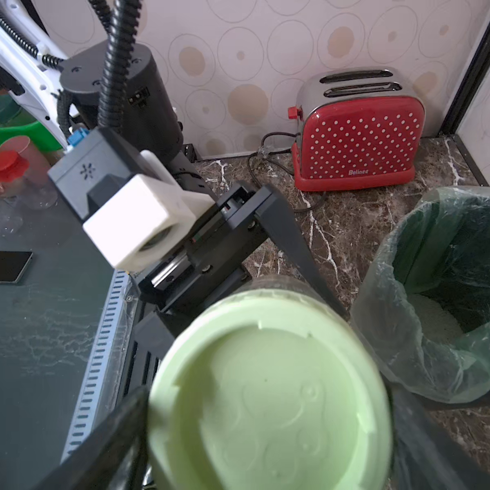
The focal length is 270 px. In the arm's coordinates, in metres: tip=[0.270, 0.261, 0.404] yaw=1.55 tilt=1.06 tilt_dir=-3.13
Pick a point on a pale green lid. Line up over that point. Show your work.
Pale green lid: at (269, 414)
Going straight down, the gripper lands at: (268, 399)
Gap right in the picture ~ 0.000 m
Gap up in the picture ~ -0.005 m
Picture right, in the arm's axes = (cos(yaw), sin(yaw)) = (cos(1.55), sin(1.55)) = (0.021, 1.000)
Picture up, in the arm's axes = (-sin(yaw), cos(yaw)) = (-1.000, 0.021)
Move = gap right * picture right + gap up * picture up = 0.000 * (0.021, 1.000) + (-0.005) * (-1.000, 0.021) = (0.005, 0.000) m
Goal = tip + move = (0.270, 0.261) + (0.005, 0.000) = (0.275, 0.261) m
Distance to move = sqrt(0.005**2 + 0.000**2) = 0.005 m
Already lined up (within 0.02 m)? 0.005 < 0.02, so yes
